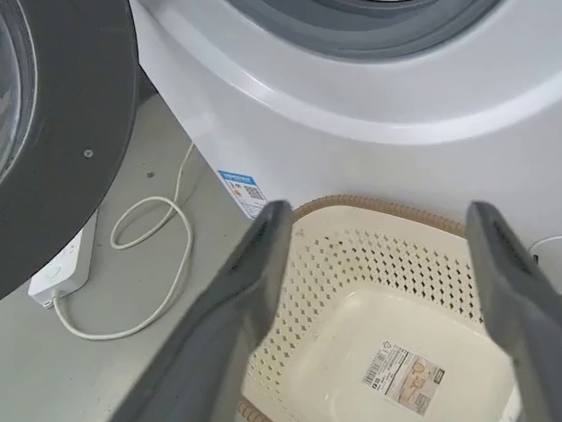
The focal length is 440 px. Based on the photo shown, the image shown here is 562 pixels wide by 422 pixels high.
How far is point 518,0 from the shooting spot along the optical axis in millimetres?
261

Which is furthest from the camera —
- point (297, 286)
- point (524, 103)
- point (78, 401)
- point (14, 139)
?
point (78, 401)

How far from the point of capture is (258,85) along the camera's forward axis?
1.573 feet

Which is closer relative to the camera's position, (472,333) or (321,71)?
(321,71)

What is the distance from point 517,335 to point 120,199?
1018 mm

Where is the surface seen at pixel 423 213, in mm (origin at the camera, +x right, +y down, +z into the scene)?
(148, 3, 446)

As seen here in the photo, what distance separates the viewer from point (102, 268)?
87.4 centimetres

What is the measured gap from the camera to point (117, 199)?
1021 mm

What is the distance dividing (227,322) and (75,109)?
0.43 meters

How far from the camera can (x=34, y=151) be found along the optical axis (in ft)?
1.49

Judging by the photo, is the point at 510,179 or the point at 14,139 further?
the point at 14,139

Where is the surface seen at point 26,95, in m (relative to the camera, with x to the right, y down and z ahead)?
(-0.222, -0.103, 0.428)

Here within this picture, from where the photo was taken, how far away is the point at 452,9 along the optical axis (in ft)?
0.96

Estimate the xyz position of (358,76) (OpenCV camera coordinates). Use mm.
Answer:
(70, -124, 393)

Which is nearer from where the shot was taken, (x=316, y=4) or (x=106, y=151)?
(x=316, y=4)

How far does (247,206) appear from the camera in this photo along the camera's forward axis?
0.70 meters

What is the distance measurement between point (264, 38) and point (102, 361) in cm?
53.9

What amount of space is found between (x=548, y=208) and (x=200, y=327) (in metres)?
0.37

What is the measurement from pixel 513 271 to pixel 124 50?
450mm

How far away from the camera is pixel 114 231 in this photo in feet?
3.08

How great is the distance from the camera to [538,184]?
34.0cm

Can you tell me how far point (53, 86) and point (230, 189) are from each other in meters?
0.30

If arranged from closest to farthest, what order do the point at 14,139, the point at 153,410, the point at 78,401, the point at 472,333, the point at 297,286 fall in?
1. the point at 153,410
2. the point at 14,139
3. the point at 472,333
4. the point at 297,286
5. the point at 78,401
